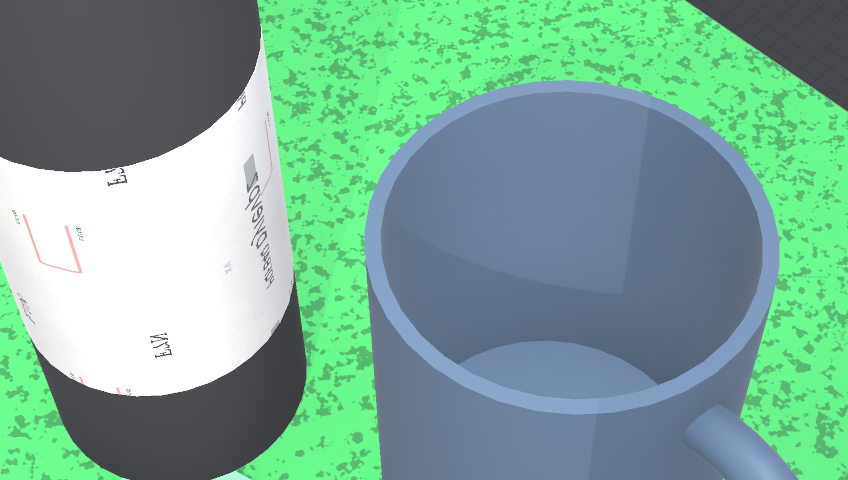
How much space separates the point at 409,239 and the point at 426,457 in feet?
0.15

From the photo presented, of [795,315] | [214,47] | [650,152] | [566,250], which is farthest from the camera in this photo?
[795,315]

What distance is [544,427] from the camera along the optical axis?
284 mm

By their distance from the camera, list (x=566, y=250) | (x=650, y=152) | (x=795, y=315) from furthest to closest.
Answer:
(x=795, y=315)
(x=566, y=250)
(x=650, y=152)

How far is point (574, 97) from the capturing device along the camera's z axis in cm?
32.4

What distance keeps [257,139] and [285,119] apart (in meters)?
0.14

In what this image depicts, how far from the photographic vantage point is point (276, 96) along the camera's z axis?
45.0 cm

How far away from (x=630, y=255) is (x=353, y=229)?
0.294 ft

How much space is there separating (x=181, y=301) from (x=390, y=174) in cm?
4.9

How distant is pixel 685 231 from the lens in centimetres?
33.9

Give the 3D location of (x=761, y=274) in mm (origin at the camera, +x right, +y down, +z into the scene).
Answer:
(61, 6, 296)

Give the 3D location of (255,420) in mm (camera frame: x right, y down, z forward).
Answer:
(-38, 41, 370)

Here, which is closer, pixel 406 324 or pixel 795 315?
pixel 406 324

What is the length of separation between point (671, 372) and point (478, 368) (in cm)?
4.6

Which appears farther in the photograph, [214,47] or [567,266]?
[567,266]

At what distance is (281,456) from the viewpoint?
1.259ft

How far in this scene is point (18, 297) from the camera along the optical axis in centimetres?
33.7

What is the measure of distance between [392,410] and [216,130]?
6.6 centimetres

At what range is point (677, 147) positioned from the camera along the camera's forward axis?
32.3 cm

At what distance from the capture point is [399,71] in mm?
454

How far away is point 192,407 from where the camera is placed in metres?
0.35

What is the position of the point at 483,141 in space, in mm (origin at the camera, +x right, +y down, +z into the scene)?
(12, -20, 329)

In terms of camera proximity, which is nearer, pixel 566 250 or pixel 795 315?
pixel 566 250
